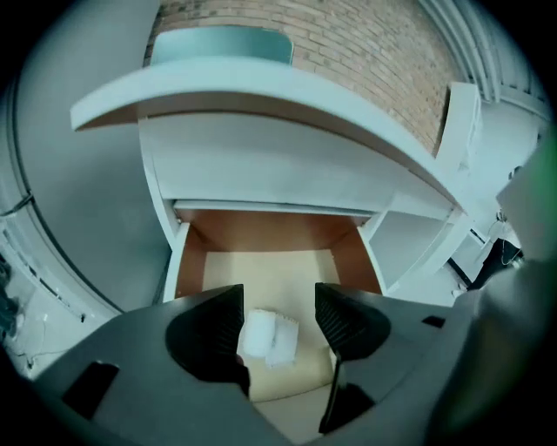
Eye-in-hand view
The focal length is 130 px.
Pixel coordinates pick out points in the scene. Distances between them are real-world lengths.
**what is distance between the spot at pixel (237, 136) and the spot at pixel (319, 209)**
5.3 inches

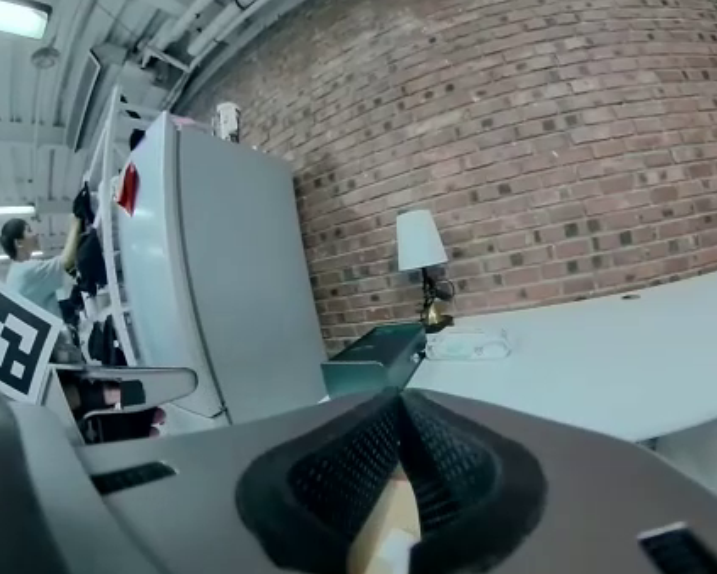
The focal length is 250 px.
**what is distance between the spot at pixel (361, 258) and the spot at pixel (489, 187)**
22.5 inches

